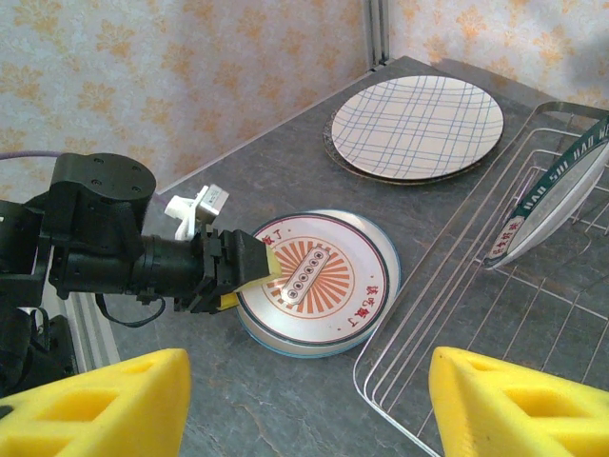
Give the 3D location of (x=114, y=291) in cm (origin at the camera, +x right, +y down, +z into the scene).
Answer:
(-17.0, 5.8, 32.4)

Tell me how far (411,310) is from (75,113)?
1.852ft

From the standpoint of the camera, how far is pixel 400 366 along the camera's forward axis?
38.2cm

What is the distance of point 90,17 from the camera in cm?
51.2

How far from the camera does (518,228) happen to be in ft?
1.374

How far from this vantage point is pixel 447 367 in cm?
8.3

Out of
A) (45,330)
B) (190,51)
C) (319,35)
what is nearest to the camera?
(45,330)

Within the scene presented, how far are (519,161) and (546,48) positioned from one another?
0.166m

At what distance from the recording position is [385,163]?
537mm

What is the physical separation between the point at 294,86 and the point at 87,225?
22.51 inches

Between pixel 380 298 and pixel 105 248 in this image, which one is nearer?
pixel 105 248

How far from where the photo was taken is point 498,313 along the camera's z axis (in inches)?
15.54

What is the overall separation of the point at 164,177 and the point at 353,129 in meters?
0.371

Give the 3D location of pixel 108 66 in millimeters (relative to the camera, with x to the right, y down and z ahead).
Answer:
(-302, -240, 555)

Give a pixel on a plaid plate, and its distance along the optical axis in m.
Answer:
(420,128), 0.571 m

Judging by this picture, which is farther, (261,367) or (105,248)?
(261,367)

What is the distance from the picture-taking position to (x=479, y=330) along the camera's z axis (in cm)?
38.8

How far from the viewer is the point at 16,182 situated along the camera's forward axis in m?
0.577

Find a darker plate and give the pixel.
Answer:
[357, 169]
